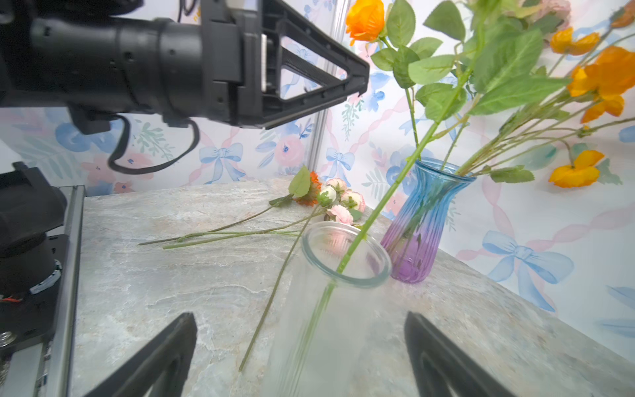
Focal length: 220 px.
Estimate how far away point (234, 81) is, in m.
0.133
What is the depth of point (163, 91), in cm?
14.8
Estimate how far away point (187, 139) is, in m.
0.639
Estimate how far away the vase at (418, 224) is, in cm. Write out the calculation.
Actual size: about 23.9 cm
Edge pixels: (393, 277), (449, 163)
Size in pixels = sqrt((449 - 393)^2 + (277 - 163)^2) = 127 px
Depth = focal length * actual size / size in pixels = 220 * 23.9 / 127 = 41.4 cm
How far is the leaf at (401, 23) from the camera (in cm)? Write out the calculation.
Actual size: about 4.2 cm
Edge pixels: (386, 23), (415, 23)
Size in pixels = 415 - 386 = 29 px
Depth = focal length * actual size / size in pixels = 220 * 4.2 / 29 = 31.9 cm
